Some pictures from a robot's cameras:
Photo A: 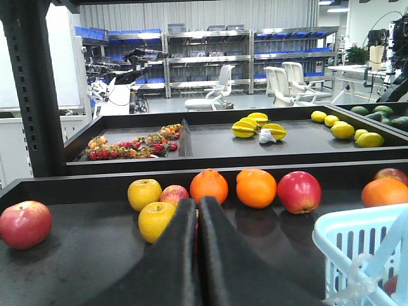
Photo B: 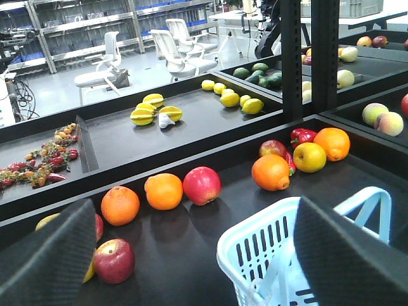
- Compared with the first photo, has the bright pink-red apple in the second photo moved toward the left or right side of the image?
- left
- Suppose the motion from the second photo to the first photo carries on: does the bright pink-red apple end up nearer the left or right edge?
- right
